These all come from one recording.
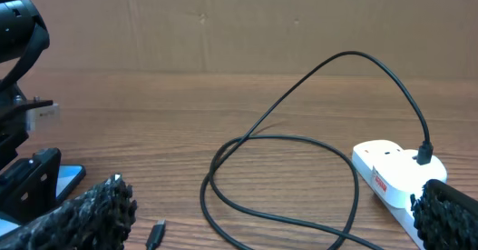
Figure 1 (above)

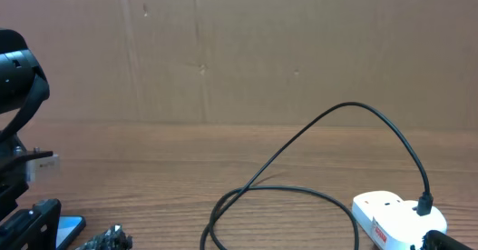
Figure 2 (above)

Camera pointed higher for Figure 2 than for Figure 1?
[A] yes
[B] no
A
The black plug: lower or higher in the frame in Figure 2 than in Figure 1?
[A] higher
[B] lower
B
